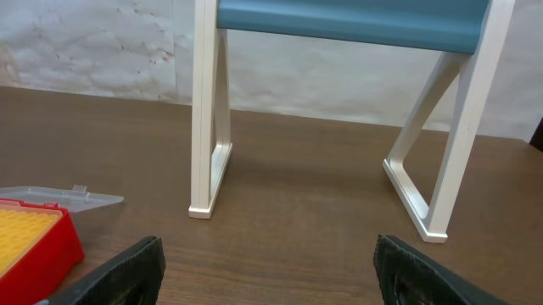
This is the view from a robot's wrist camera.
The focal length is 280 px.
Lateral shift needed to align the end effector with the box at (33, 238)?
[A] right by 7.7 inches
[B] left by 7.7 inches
B
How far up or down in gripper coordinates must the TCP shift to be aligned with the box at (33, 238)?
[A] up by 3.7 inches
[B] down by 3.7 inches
B
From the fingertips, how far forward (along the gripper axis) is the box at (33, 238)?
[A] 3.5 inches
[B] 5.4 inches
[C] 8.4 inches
A
